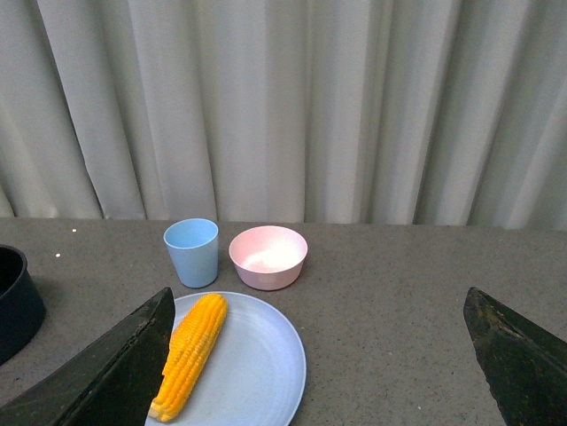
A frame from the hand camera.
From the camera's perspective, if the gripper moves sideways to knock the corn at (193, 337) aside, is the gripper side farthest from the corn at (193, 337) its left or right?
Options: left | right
right
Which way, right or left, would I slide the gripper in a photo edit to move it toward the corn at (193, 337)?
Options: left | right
left
